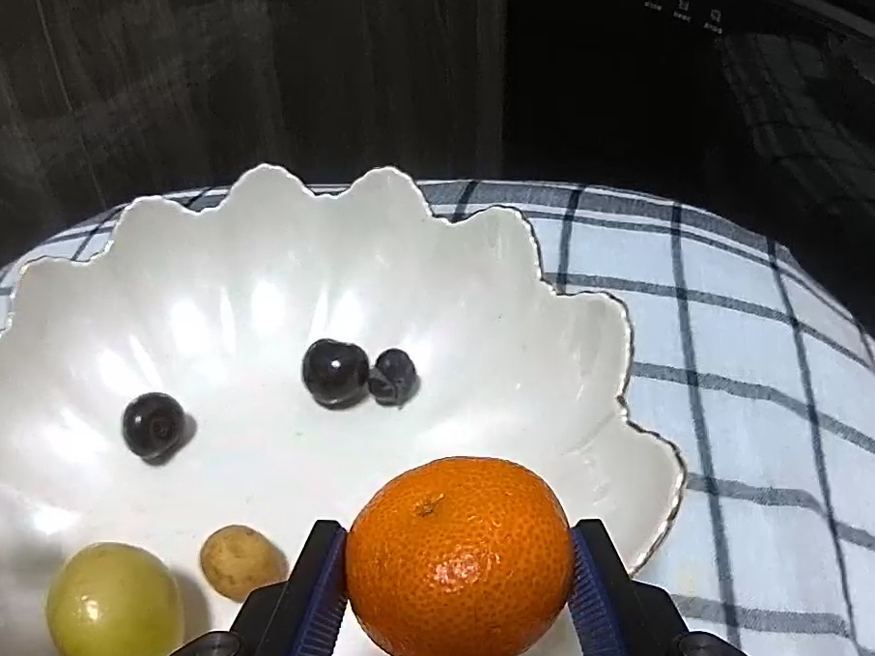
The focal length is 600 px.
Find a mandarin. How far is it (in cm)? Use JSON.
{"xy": [458, 562], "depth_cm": 9.8}
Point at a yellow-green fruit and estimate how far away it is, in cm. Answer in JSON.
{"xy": [116, 607], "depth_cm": 14.6}
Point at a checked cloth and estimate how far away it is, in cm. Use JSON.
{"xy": [785, 385], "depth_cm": 24.7}
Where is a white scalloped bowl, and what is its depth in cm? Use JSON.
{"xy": [275, 230], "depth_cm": 26.4}
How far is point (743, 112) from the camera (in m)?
0.361
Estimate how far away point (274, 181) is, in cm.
26.1
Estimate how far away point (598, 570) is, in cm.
9.7
